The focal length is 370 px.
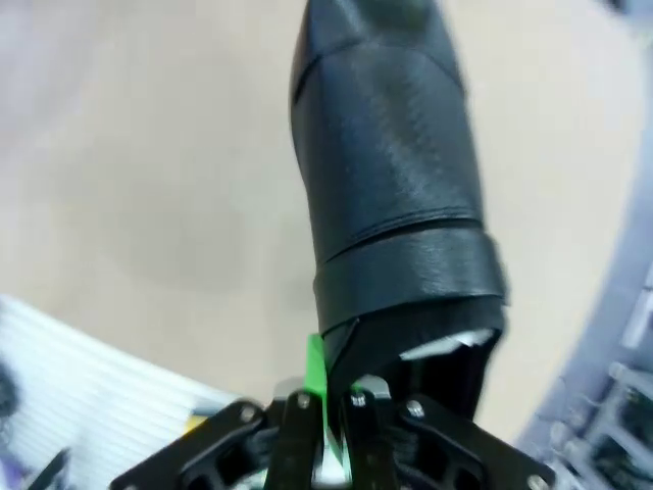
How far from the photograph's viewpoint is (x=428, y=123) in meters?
0.116

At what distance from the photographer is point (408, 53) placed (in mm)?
120

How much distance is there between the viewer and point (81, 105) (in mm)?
283

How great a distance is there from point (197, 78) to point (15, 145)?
0.218 meters

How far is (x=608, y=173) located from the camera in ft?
1.108

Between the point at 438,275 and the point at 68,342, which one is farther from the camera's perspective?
the point at 68,342

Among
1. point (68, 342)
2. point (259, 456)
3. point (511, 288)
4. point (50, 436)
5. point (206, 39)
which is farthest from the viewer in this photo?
point (50, 436)

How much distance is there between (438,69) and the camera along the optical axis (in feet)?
0.403

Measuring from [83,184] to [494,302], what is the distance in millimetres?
353

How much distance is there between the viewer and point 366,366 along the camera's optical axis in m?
0.106

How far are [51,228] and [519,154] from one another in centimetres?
47.8

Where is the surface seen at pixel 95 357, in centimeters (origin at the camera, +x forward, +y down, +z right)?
(47.4, 16.2, -35.2)

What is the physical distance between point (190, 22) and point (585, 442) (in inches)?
90.23

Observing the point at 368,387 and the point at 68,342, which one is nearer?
the point at 368,387

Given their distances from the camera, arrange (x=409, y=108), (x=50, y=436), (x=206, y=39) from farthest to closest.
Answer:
1. (x=50, y=436)
2. (x=206, y=39)
3. (x=409, y=108)

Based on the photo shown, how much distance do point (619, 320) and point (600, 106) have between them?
1.679m

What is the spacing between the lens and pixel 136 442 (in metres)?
0.508

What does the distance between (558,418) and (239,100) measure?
200.3cm

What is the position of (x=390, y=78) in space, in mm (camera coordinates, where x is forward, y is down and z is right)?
(117, -60, 22)

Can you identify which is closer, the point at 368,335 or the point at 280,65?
the point at 368,335

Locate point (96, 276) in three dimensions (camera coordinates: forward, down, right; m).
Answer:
(0.318, 0.024, -0.227)

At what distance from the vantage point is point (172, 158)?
30.3 cm

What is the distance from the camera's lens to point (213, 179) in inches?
12.20
